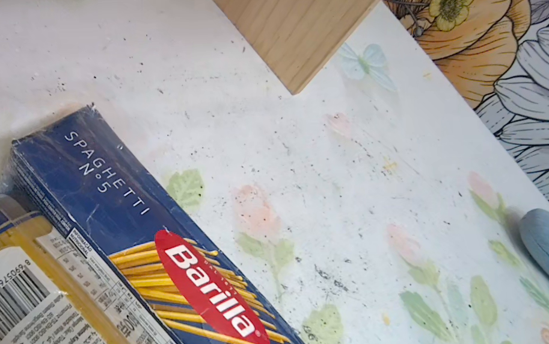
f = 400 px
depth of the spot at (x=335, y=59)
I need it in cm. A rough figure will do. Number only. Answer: 55
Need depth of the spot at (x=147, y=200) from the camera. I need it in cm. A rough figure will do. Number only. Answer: 23
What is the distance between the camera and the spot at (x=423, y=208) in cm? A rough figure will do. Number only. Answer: 47
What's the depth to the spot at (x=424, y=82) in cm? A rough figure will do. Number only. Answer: 65
